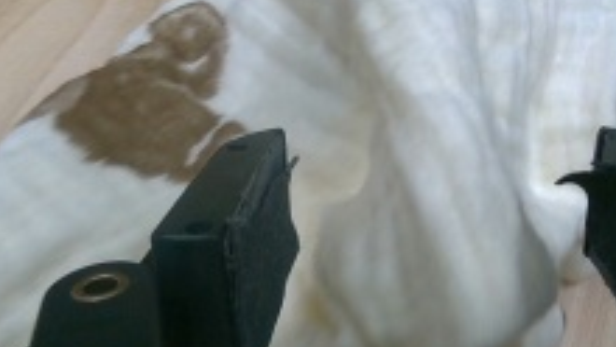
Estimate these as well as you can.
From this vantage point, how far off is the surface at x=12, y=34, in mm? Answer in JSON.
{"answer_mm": 171}
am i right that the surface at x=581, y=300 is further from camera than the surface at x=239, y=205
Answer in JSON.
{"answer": true}
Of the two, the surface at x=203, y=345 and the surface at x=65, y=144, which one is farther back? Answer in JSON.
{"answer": "surface at x=65, y=144"}
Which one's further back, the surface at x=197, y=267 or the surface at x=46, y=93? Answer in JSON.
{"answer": "surface at x=46, y=93"}
